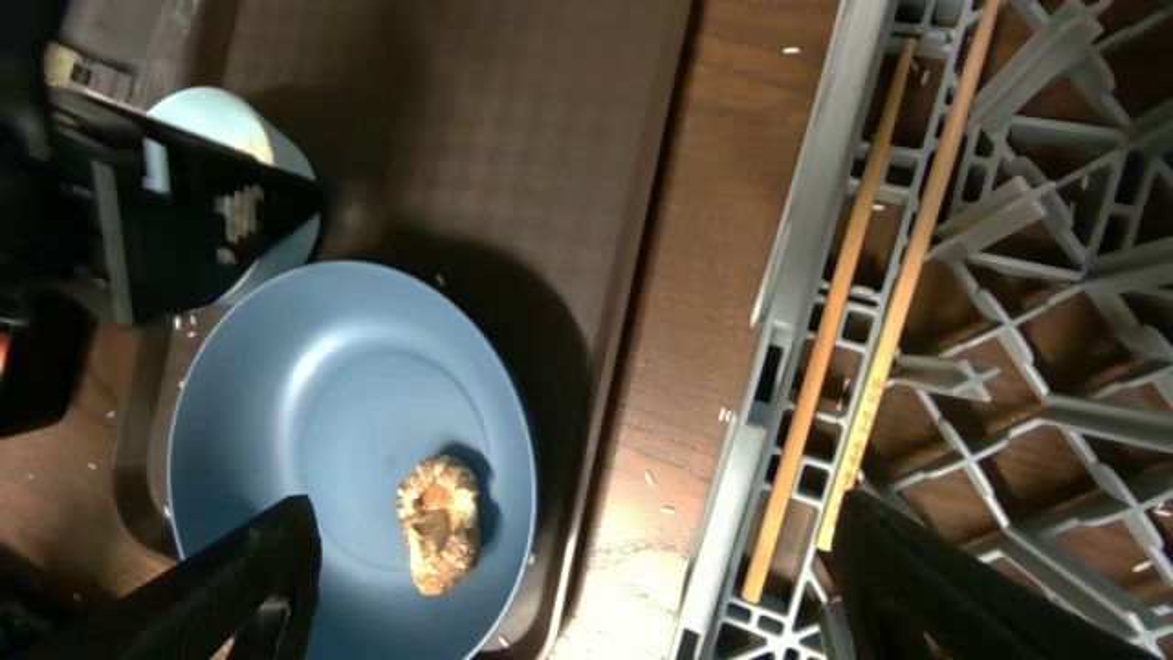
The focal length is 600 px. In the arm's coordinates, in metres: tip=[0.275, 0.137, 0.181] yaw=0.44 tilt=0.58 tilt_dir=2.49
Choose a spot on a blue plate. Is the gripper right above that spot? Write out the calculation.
Blue plate: at (349, 378)
Where the gripper would land: (700, 433)
Error right in the image ≈ -0.187 m
Error up in the image ≈ 0.023 m
Image right, in the arm's axes = (cos(yaw), sin(yaw)) = (cos(0.44), sin(0.44)) = (0.905, 0.426)
Image up, in the arm's axes = (-sin(yaw), cos(yaw)) = (-0.426, 0.905)
Move = error right * image right + error up * image up = -0.187 * (0.905, 0.426) + 0.023 * (-0.426, 0.905) = (-0.179, -0.059) m
New position = tip + move = (0.275, 0.137) + (-0.179, -0.059) = (0.096, 0.078) m
Distance to move = sqrt((-0.179)^2 + (-0.059)^2) = 0.188 m
Lined up (within 0.02 m)? 0.188 >= 0.02, so no
